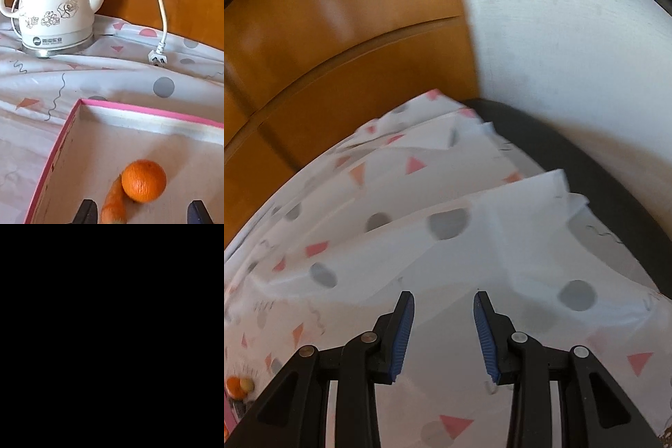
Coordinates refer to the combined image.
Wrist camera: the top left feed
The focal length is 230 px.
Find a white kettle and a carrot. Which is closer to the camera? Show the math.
White kettle: at (56, 7), depth ~ 31.7 cm
Carrot: at (114, 206), depth ~ 18.4 cm
Compare the depths: 18.4 < 31.7
Closer: carrot
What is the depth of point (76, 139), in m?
0.248
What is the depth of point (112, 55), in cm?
39.7
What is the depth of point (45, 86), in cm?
30.7
